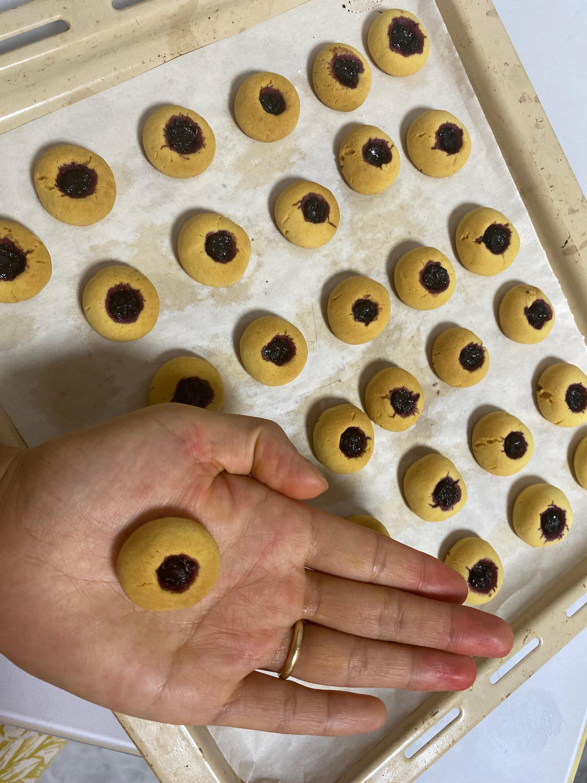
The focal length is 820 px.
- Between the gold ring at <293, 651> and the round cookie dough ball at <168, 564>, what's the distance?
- About 5.8cm
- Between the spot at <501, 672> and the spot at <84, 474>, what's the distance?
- About 19.4cm
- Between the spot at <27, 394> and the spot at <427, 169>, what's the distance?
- About 18.5cm
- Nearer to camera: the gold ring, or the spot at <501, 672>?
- The gold ring
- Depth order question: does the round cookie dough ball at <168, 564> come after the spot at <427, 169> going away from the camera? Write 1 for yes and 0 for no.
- 0
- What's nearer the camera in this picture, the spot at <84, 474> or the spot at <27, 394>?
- The spot at <84, 474>
